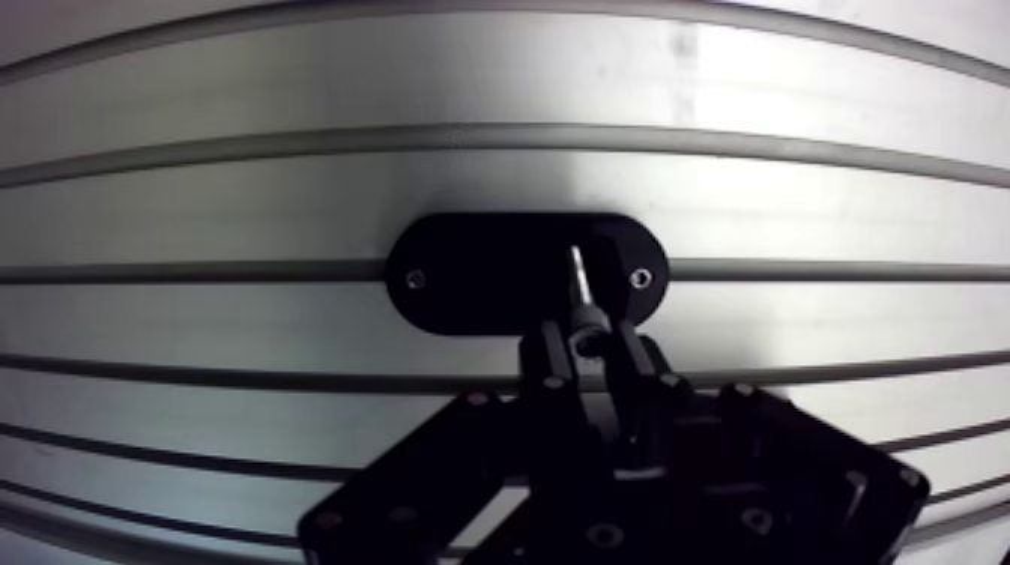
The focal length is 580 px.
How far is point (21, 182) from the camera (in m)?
0.210
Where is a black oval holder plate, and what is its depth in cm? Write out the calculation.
Location: (465, 278)
Endpoints: (382, 274), (669, 274)
Size in pixels = 669 − 382 = 287 px
Real size ≈ 10.6 cm
Depth = focal length × real size ÷ size in pixels = 580 × 10.6 ÷ 287 = 21.4 cm
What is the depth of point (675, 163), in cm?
20.2
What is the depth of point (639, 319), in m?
0.212
